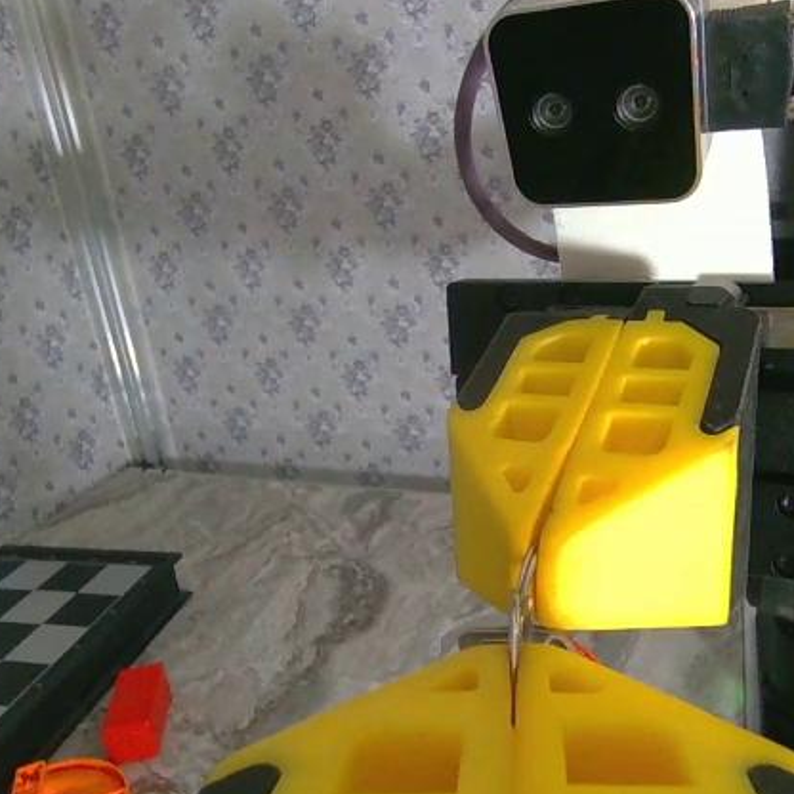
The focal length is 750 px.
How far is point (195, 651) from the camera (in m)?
0.580
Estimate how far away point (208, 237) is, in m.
0.848
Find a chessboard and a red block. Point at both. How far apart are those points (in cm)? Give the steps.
Chessboard: at (4, 661), depth ≈ 52.0 cm
Red block: at (132, 731), depth ≈ 47.5 cm
Gap across the image ≈ 11.6 cm
Depth gap = 52.0 - 47.5 = 4.5 cm
Straight-line distance = √(gap across the image² + depth gap²) = √(11.6² + 4.5²) = 12.4 cm
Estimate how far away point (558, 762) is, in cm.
6.5
